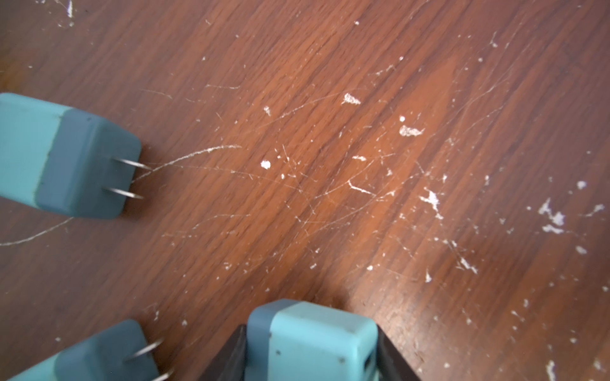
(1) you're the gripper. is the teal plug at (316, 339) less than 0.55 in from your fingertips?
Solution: No
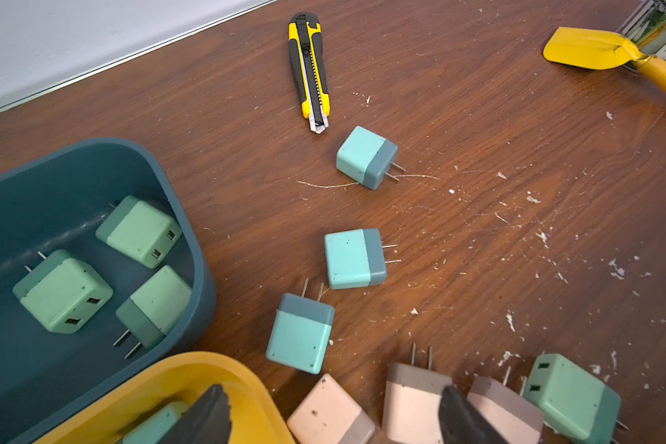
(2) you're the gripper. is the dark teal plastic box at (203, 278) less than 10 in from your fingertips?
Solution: Yes
